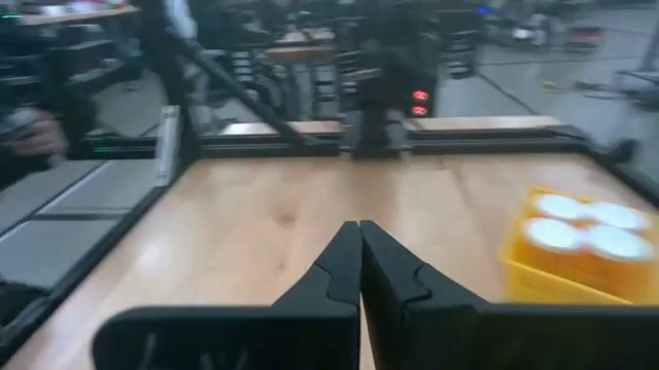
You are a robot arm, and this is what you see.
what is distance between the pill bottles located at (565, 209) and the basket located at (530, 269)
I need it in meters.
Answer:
Approximately 0.099 meters
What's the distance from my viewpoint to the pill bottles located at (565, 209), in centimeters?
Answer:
Approximately 33.7 centimeters
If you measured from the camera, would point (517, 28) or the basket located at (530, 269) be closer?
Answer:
The basket located at (530, 269)
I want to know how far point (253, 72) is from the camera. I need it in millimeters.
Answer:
Approximately 1698 millimeters
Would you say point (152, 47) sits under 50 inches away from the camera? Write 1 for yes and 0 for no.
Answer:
1
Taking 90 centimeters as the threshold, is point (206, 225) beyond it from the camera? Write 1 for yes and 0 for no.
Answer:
0
